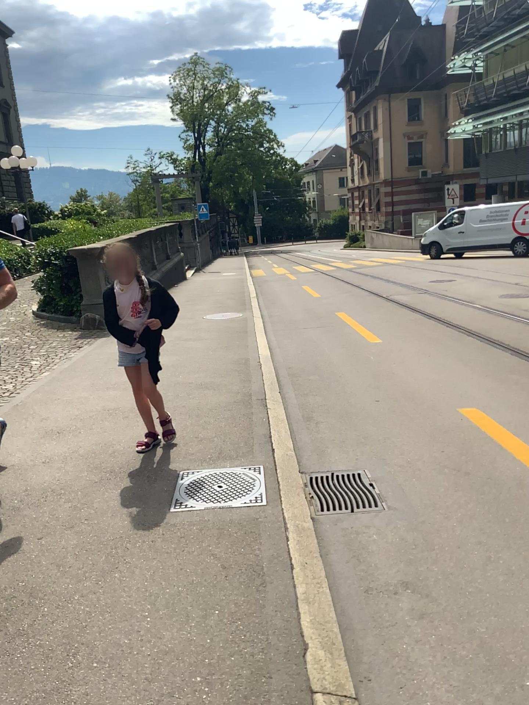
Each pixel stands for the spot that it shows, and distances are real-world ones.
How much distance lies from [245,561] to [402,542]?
77 cm

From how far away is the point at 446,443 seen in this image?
3957mm

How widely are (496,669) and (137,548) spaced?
5.13ft

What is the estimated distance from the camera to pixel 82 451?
158 inches

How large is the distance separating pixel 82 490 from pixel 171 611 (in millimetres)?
1346

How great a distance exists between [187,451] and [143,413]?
1.33 ft

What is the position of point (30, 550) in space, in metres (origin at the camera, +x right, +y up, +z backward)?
(-1.10, -0.97, -2.76)

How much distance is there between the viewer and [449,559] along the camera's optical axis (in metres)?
2.62

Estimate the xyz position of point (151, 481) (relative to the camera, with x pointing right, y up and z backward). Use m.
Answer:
(-0.65, -0.80, -3.41)

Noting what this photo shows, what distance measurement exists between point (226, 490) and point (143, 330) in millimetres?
1184

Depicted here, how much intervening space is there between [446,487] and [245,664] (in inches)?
69.4

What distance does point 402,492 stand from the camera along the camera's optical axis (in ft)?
10.8

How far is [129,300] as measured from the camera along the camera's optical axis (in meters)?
3.73

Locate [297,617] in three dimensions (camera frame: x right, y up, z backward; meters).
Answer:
(0.13, -1.02, -2.20)

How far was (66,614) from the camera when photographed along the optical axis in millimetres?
2268

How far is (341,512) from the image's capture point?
3.10 meters

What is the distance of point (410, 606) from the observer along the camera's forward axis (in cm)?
232

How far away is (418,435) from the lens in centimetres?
411
